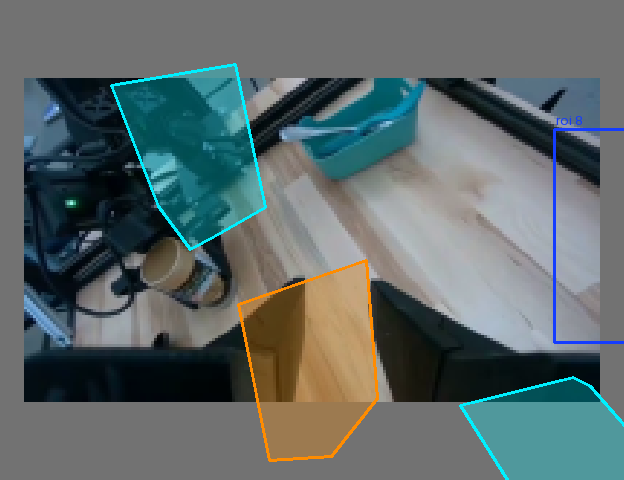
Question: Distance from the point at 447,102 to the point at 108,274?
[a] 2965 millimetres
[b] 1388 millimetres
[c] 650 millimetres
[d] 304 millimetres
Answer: [c]

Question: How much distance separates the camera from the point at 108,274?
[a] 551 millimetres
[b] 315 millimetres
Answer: [a]

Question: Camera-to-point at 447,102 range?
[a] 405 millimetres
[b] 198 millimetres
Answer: [a]

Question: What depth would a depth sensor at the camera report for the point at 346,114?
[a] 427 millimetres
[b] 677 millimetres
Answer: [a]

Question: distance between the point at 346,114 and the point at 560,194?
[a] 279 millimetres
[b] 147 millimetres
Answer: [a]

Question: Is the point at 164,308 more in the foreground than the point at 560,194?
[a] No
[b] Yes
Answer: [a]

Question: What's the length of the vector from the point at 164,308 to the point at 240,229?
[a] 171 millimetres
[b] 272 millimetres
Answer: [a]

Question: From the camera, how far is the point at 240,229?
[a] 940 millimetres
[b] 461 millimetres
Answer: [b]

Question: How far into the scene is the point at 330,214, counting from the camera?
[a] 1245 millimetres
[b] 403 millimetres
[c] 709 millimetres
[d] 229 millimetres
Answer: [b]

